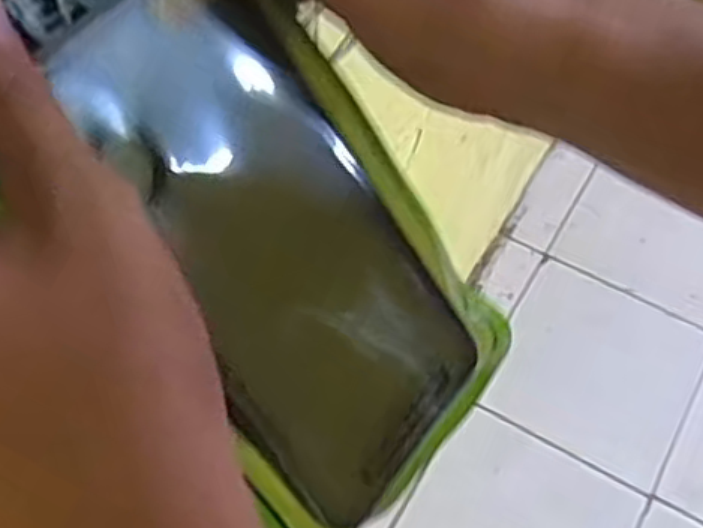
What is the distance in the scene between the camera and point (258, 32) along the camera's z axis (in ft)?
0.828

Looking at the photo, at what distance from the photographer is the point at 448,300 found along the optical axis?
30.0cm

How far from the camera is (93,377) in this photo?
0.167 metres

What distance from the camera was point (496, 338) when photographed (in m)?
0.317

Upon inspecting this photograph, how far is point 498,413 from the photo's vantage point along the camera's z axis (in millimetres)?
1373

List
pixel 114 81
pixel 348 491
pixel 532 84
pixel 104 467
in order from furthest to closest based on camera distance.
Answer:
pixel 348 491 > pixel 532 84 > pixel 114 81 > pixel 104 467

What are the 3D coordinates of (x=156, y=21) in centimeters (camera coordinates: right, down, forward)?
(-4.9, -6.1, 23.1)

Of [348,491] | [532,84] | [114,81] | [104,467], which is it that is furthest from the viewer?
[348,491]

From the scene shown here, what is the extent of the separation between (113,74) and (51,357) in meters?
0.087

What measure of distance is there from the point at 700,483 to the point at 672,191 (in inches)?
45.70

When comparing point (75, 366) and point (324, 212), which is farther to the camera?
point (324, 212)

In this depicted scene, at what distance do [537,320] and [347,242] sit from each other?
1165 mm

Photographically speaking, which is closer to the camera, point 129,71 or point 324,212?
point 129,71

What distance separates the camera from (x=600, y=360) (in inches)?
54.55

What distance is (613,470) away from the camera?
1335 mm

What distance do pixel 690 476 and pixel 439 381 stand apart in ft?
3.771

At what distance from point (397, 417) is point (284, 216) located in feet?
0.241

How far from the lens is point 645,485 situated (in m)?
1.325

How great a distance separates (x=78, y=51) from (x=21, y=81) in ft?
0.098

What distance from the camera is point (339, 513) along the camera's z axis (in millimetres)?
278

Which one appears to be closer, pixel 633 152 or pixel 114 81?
pixel 114 81

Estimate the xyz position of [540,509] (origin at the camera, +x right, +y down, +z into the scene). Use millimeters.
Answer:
(262, 339, 1312)

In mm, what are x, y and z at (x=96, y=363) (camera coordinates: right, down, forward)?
(-46, 18, 168)
